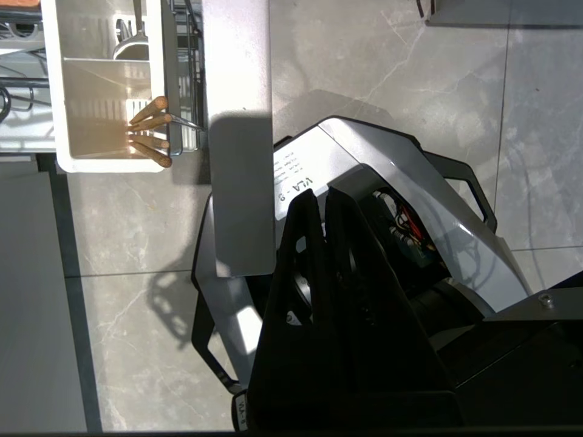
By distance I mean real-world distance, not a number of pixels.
distance from the spot at (458, 99) to the spot at (187, 354)	87.7 cm
the spot at (451, 19) depth value	82.6 cm
viewer distance to the spot at (23, 277)	60.9 cm
the spot at (56, 53) depth value	28.9 cm
the spot at (451, 19) → the spot at (174, 388) length	106.0 cm
